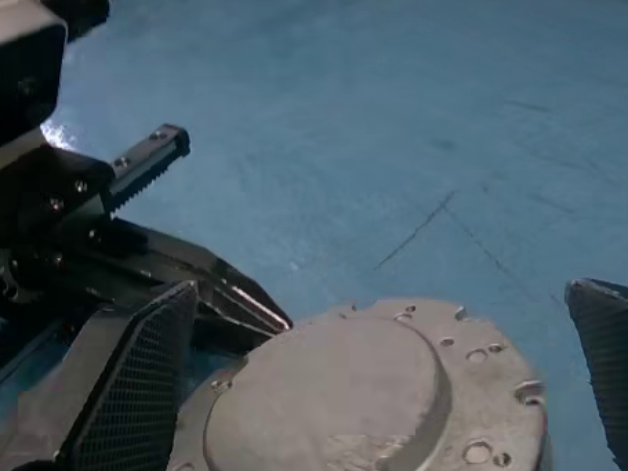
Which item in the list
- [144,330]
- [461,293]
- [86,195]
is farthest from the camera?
[461,293]

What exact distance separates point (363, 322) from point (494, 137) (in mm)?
196

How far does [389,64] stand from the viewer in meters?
0.39

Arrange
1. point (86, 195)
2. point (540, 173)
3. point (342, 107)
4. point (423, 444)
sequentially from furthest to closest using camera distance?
point (342, 107)
point (540, 173)
point (86, 195)
point (423, 444)

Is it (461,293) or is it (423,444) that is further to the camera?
(461,293)

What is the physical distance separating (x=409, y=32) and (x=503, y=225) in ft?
0.87

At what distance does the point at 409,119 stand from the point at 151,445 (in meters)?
0.27

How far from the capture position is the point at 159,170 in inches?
8.36

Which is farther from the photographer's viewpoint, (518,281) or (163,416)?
(518,281)

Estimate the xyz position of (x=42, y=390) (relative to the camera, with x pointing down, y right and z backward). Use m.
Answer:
(0.019, -0.034, -0.067)

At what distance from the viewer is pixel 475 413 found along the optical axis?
11.0 centimetres

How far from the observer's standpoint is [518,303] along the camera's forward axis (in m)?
0.20

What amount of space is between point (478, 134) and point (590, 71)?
0.357 ft

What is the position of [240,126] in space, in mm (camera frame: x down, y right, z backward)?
(-69, -46, -345)

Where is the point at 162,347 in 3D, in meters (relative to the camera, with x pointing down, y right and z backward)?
(0.018, -0.024, -0.085)

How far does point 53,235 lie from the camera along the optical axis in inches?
6.53

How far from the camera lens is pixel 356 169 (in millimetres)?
284

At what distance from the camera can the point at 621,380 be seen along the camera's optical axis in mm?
84

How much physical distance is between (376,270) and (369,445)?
12.2cm

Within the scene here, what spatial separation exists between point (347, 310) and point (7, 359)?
0.11 meters

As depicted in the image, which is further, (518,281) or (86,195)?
(518,281)

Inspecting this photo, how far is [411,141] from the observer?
30.0 centimetres

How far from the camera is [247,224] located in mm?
258
